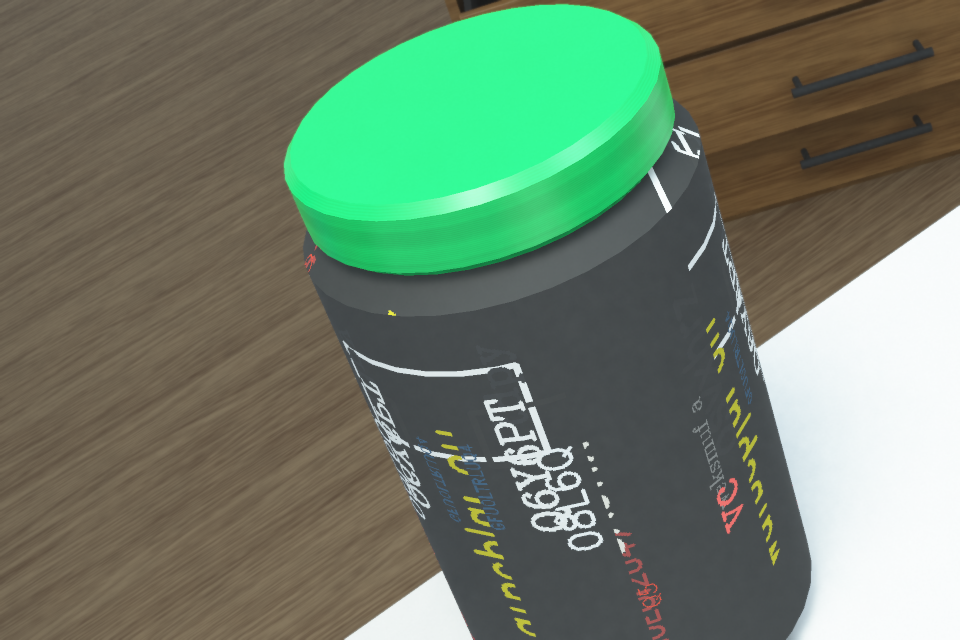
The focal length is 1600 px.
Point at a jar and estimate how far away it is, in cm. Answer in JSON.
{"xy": [553, 331], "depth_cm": 27.5}
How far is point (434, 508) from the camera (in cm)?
31.4
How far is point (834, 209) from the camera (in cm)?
192.8
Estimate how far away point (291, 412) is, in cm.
193.7
